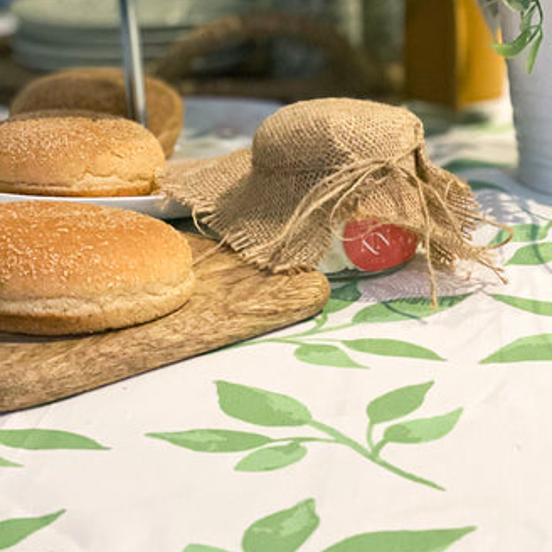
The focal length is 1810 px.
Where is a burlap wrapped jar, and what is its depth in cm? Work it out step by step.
Position in the image: (330, 185)
Endpoints: (162, 182), (472, 192)
Size in the image = √((472 − 162)² + (192 − 182)²) = 310 px
Actual size ≈ 16.6 cm
Depth = focal length × actual size / size in the image = 1810 × 16.6 / 310 = 96.9 cm
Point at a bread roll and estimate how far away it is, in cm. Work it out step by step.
Position in the image: (103, 98)
Endpoints: (26, 84), (182, 111)
Size in the image = √((182 − 26)² + (111 − 84)²) = 158 px
Actual size ≈ 9.9 cm
Depth = focal length × actual size / size in the image = 1810 × 9.9 / 158 = 113.4 cm
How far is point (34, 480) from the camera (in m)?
0.797
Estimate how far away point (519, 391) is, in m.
0.862
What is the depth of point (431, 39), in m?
1.287
